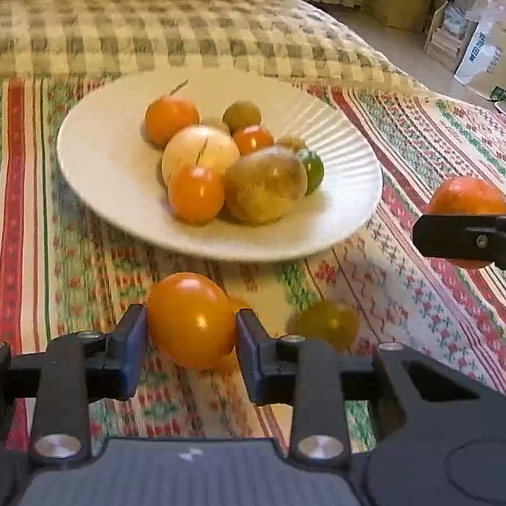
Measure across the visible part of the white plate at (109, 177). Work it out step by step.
Physical size ~ 20.8 cm
Edge pixels: (60, 127), (379, 201)
Size in the image = sqrt((379 - 60)**2 + (201 - 127)**2) = 327 px
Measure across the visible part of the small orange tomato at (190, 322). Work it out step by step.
Physical size ~ 3.2 cm
Edge pixels: (184, 367), (197, 274)
Size in the image = sqrt((197 - 184)**2 + (367 - 274)**2) = 94 px
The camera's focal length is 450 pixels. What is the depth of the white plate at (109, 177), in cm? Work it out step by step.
Distance = focal length * physical size / size in the image = 450 * 20.8 / 327 = 28.6 cm
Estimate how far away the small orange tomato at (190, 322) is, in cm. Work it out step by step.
Distance = focal length * physical size / size in the image = 450 * 3.2 / 94 = 15.3 cm
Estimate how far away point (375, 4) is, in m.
2.11
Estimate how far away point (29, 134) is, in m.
0.34
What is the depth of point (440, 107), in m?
0.48
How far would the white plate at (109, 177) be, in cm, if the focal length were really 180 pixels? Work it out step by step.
Distance = focal length * physical size / size in the image = 180 * 20.8 / 327 = 11.4 cm
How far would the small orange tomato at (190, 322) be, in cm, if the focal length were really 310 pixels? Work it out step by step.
Distance = focal length * physical size / size in the image = 310 * 3.2 / 94 = 10.6 cm
